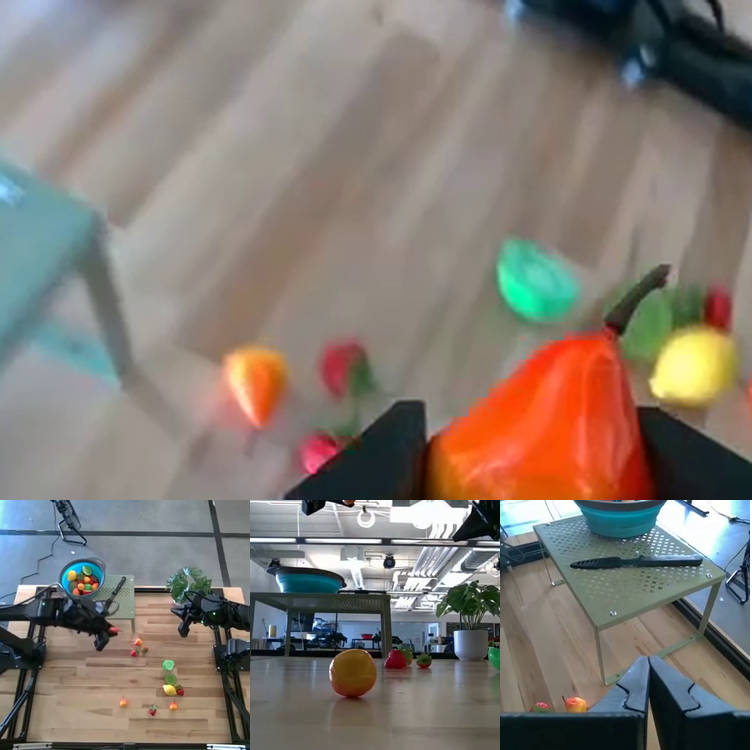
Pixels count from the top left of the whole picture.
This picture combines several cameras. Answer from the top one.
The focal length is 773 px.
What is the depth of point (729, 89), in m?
0.595
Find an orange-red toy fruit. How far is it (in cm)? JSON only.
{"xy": [543, 481], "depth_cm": 8.5}
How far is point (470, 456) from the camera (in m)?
0.089
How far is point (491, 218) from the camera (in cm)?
49.9
